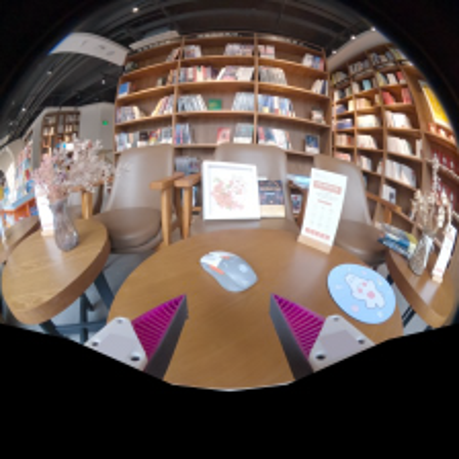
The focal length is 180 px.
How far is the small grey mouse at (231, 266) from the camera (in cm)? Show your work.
True size ≈ 5.9 cm
Edges: (217, 281), (239, 259)
Size in pixels = √((239 - 217)² + (281 - 259)²) = 31 px
Depth = focal length × true size / size in pixels = 180 × 5.9 / 31 = 34.3 cm
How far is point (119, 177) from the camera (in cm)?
101.1
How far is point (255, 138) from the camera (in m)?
1.700
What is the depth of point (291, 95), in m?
1.548
